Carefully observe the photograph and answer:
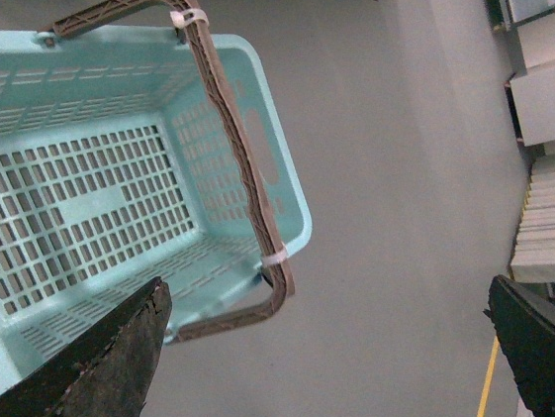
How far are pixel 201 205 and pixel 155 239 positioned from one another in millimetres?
89

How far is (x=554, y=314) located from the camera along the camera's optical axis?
79mm

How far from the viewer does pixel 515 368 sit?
8.9cm

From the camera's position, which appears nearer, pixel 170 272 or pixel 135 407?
pixel 135 407

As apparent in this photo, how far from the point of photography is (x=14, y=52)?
0.306 m

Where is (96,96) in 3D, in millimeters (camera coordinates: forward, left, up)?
(462, 210, 130)

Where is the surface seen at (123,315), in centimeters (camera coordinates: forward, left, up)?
(8.2, 3.2, -2.2)

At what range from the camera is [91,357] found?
70 millimetres

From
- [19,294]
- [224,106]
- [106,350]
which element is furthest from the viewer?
[19,294]

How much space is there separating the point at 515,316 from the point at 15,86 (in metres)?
0.417

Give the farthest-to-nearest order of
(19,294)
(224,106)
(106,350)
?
(19,294) > (224,106) > (106,350)

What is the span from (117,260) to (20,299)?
12.0cm

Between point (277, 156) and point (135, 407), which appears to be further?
point (277, 156)

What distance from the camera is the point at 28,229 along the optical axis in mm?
478

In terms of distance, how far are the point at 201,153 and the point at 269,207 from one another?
0.958 ft

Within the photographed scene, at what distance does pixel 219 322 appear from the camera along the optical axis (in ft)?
1.136

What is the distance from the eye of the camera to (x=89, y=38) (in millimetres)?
332

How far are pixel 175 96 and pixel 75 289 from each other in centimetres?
29.5

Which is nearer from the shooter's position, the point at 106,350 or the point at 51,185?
the point at 106,350

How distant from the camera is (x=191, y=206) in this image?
0.636 m

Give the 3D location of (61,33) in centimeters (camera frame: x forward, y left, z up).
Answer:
(31.6, 17.1, 13.9)

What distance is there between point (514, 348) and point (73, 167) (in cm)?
55.3

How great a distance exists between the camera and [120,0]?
296mm
